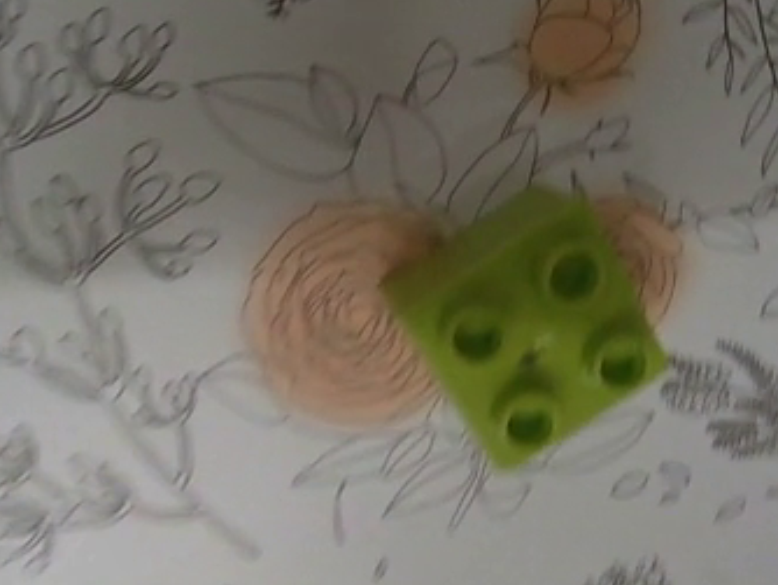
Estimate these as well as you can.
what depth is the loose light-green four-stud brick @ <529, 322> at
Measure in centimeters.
Maybe 13.2 centimeters.

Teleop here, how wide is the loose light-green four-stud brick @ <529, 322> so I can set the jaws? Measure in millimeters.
About 31 millimeters across.

